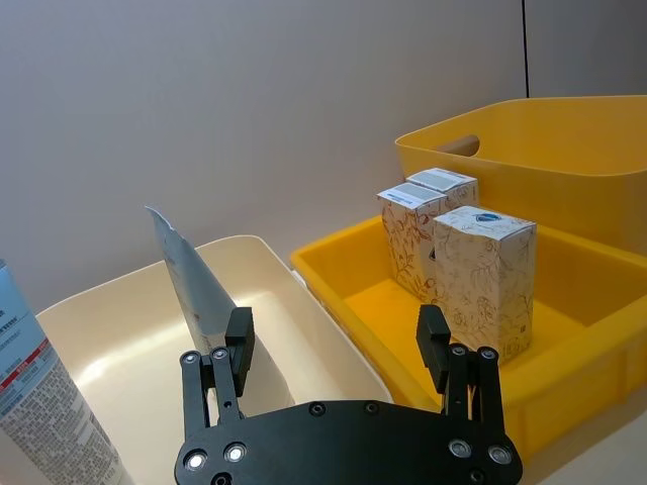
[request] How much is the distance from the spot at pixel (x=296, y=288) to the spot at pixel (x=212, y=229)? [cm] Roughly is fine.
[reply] 19
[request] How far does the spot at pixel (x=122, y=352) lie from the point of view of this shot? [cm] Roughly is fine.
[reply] 43
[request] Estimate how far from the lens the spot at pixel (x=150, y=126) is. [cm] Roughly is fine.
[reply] 41
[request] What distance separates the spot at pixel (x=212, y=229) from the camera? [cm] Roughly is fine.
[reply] 46
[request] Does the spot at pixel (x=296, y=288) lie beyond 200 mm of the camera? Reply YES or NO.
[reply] YES
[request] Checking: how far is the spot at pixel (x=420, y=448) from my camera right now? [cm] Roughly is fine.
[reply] 11
